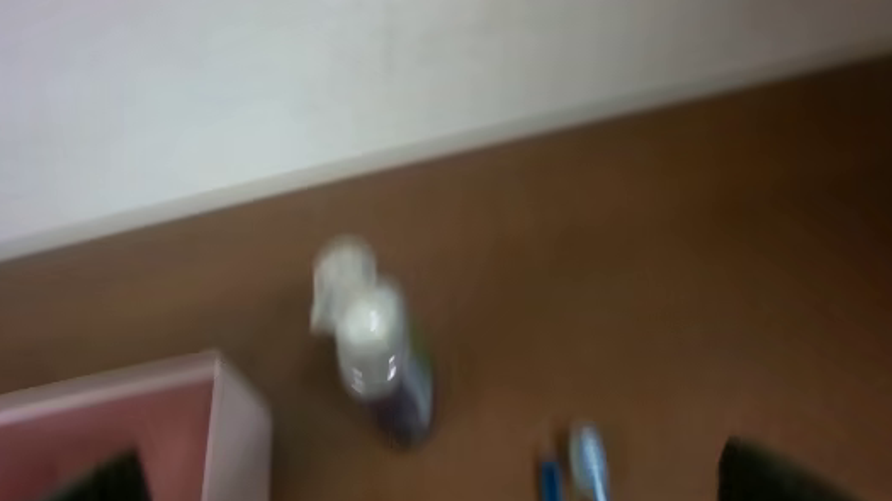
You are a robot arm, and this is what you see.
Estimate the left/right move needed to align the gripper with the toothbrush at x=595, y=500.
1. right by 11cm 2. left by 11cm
1. right by 11cm
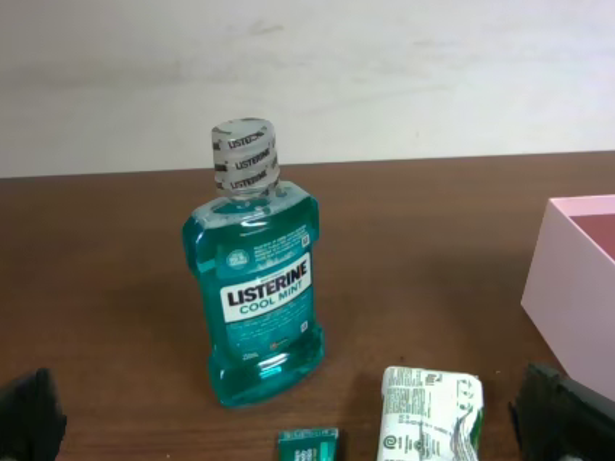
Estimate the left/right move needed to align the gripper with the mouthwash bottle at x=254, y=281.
Left by 2cm
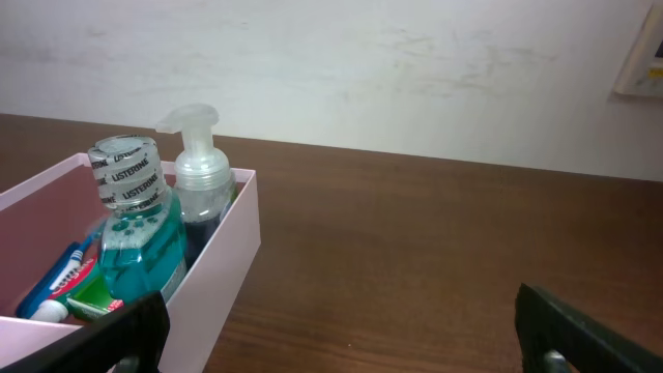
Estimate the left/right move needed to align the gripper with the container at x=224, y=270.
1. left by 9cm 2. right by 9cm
1. left by 9cm
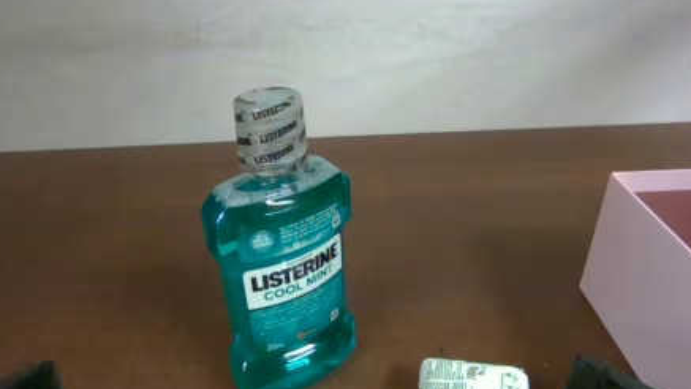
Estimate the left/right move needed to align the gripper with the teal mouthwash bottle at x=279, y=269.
Left by 2cm
